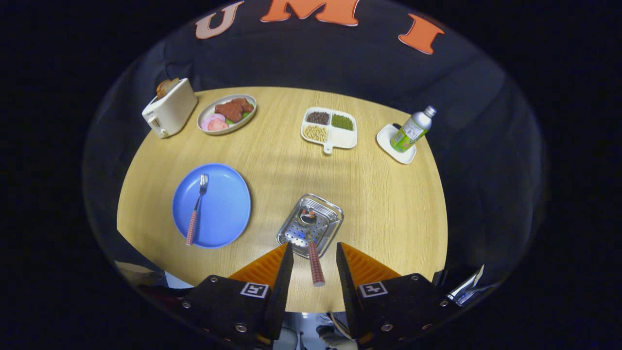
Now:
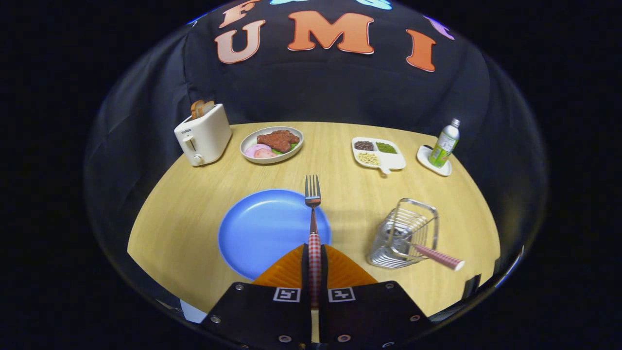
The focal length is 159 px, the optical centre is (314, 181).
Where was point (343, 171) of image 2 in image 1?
[285, 145]
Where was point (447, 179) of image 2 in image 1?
[404, 167]
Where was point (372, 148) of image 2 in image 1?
[326, 121]
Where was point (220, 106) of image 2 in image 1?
[185, 80]
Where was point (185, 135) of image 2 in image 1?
[150, 116]
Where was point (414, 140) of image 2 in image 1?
[383, 116]
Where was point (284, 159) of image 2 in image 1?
[233, 130]
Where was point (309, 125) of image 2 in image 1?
[272, 91]
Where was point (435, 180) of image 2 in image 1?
[388, 166]
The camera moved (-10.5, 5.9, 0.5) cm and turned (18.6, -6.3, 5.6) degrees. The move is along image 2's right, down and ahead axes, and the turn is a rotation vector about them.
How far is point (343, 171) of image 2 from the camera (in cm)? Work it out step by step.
Match in image 1: (285, 145)
Lens distortion: too large to triangulate
Estimated depth ≈ 39.3 cm
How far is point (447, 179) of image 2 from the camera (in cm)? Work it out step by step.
Match in image 1: (404, 167)
Lens distortion: too large to triangulate
Estimated depth ≈ 36.0 cm
